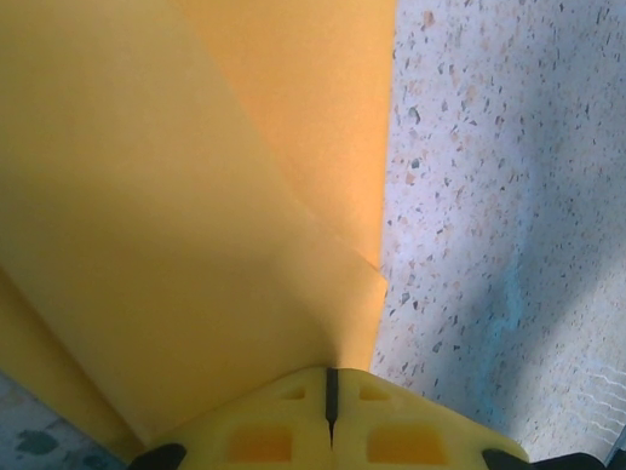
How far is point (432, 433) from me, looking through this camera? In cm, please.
7 cm
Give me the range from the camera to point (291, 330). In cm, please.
8 cm
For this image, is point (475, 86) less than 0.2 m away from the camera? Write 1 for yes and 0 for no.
1
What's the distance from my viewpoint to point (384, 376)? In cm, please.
11 cm
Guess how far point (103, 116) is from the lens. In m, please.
0.05 m
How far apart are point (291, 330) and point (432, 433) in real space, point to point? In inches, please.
1 in
